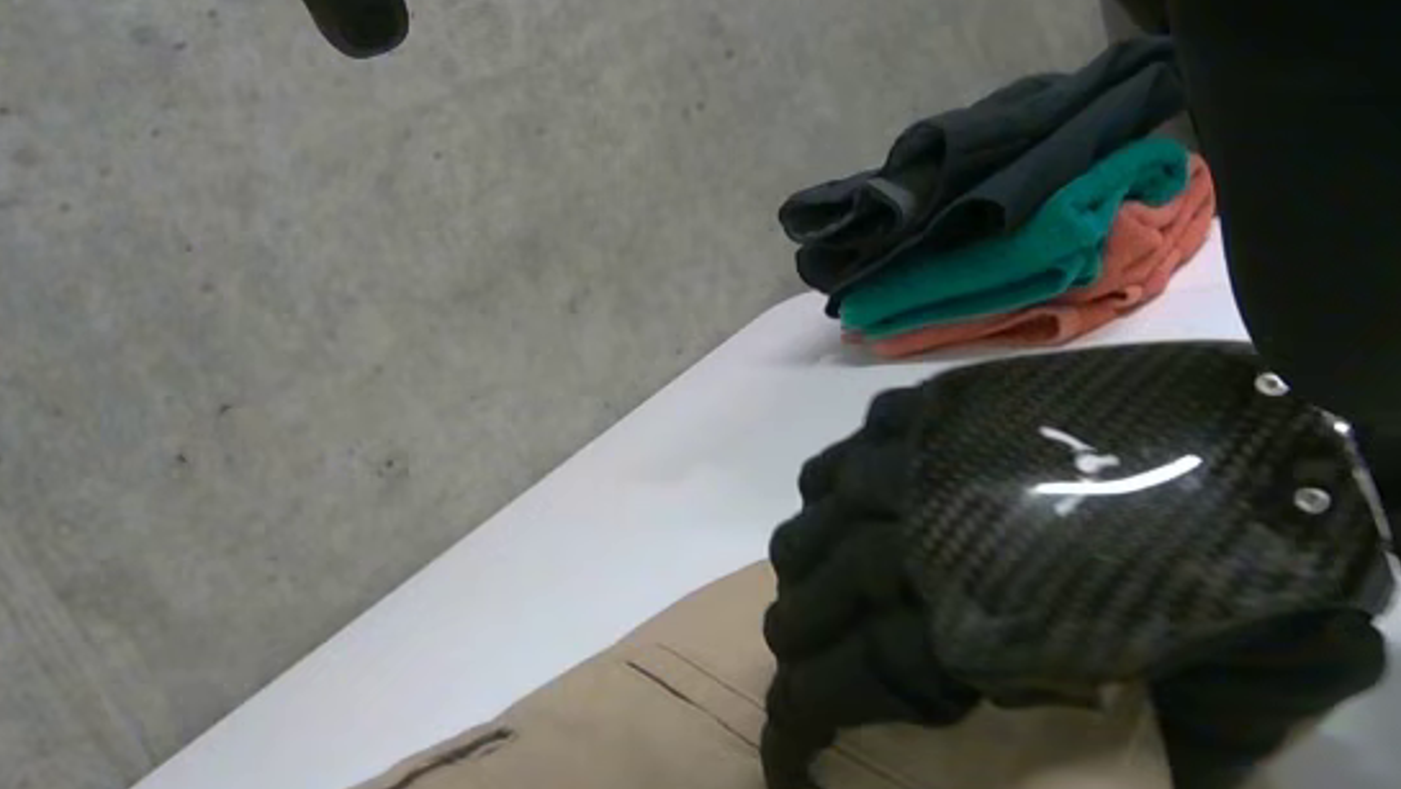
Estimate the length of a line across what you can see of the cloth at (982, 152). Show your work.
Real size ≈ 7.8 cm
Edge pixels: (961, 108), (1017, 227)
Size in the image = sqrt((1017 - 961)^2 + (227 - 108)^2) = 132 px
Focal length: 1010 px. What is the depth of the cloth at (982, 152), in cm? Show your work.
Depth = focal length * real size / size in the image = 1010 * 7.8 / 132 = 59.7 cm
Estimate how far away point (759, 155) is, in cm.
103.5
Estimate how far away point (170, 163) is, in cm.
64.0
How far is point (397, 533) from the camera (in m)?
0.717
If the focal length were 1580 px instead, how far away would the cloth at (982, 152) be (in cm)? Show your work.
Depth = focal length * real size / size in the image = 1580 * 7.8 / 132 = 93.4 cm
